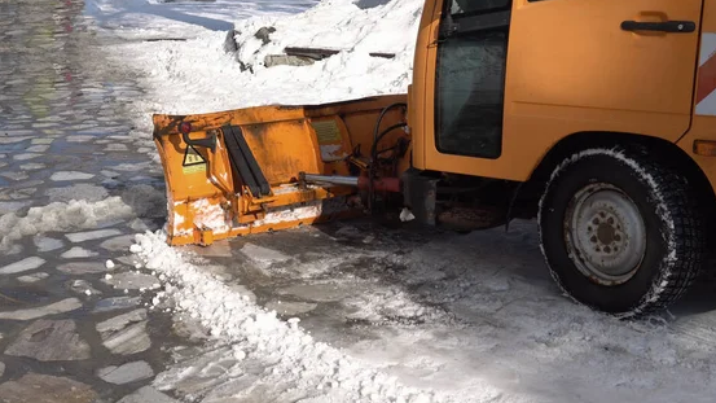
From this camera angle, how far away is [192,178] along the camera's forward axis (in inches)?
237

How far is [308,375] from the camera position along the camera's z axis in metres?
4.09

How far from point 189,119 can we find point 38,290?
5.28ft

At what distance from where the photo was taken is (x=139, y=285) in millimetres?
5407

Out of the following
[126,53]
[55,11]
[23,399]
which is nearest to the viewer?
[23,399]

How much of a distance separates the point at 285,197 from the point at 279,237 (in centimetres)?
33

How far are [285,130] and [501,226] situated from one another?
1759mm

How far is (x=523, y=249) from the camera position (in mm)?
5919

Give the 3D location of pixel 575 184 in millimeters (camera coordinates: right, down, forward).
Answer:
(1124, -87, 4536)

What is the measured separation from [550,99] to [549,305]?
116cm

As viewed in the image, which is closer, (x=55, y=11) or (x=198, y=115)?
(x=198, y=115)

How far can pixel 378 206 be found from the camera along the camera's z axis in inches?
247

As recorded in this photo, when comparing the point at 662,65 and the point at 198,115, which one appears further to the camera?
the point at 198,115

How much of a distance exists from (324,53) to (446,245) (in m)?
7.77

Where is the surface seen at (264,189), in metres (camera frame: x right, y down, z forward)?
(-0.63, -0.08, 5.99)

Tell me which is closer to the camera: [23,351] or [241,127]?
[23,351]

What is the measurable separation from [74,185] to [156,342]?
3.50 metres

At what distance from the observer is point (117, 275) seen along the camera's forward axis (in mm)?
5604

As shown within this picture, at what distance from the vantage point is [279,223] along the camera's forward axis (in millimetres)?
6357

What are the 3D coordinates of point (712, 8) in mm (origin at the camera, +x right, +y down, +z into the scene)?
(1555, -846, 3846)

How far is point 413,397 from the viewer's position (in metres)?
3.79

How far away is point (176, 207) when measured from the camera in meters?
5.95

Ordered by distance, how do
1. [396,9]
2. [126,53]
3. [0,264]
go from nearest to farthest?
1. [0,264]
2. [396,9]
3. [126,53]
